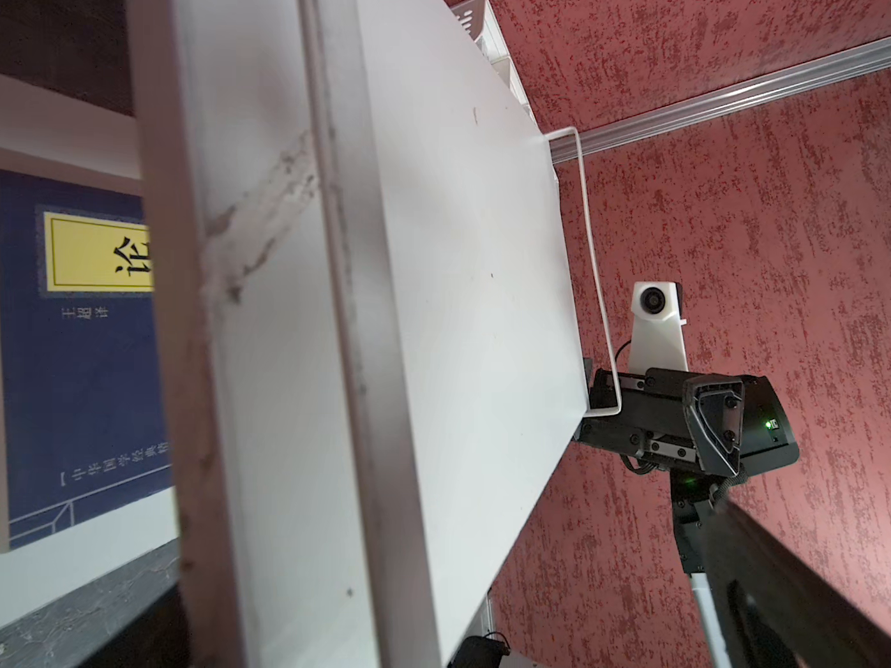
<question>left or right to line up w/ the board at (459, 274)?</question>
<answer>left</answer>
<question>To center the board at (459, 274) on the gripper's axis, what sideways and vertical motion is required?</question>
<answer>0.5 inches left, 0.9 inches up</answer>
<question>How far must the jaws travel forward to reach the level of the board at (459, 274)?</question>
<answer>about 2.9 inches</answer>
